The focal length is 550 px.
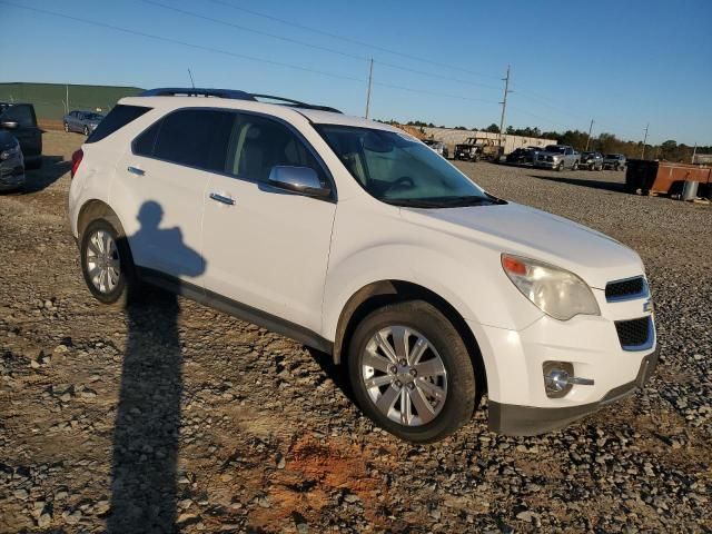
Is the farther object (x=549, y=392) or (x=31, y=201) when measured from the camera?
(x=31, y=201)

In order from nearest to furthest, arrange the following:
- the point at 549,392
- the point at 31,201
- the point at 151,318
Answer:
the point at 549,392, the point at 151,318, the point at 31,201

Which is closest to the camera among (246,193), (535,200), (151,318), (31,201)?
(246,193)

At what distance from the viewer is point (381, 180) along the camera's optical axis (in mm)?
3553

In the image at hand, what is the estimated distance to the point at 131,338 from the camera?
4238 mm

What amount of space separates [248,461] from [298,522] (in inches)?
20.9

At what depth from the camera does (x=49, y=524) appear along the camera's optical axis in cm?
229

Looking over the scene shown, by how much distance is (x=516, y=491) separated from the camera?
9.29ft

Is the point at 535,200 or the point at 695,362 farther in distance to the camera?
the point at 535,200

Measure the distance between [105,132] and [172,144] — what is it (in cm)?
97

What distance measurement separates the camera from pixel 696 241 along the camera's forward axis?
11555 millimetres

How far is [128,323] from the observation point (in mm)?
4527

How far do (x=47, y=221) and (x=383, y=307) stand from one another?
7.31 metres

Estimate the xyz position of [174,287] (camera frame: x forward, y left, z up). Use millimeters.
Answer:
(4219, 1405, -159)

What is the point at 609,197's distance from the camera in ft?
66.8

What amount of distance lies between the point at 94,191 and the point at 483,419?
12.0 feet

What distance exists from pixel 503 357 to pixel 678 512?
1195 millimetres

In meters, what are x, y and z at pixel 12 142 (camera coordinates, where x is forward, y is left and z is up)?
(10.09, 6.35, 2.29)

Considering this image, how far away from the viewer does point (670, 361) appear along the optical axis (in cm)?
468

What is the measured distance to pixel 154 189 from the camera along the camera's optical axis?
4.24m

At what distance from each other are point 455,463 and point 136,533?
165 cm

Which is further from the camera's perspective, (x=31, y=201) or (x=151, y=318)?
(x=31, y=201)

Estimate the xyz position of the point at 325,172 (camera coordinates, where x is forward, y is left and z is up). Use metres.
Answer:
(3.44, 0.19, 0.59)
